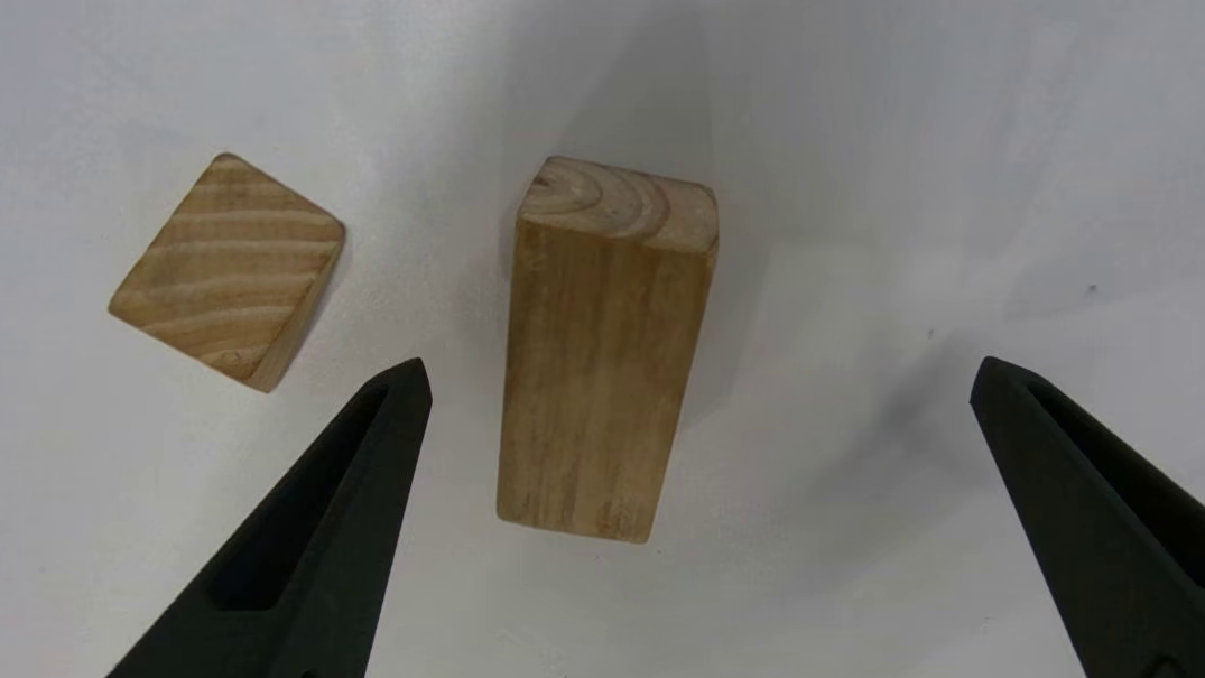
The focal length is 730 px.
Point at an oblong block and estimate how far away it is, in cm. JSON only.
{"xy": [603, 358], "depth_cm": 11.3}
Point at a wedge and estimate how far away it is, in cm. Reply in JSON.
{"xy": [228, 270], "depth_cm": 12.8}
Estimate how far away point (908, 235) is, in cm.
13.0
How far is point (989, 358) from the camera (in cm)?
13.8
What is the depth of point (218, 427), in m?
0.168
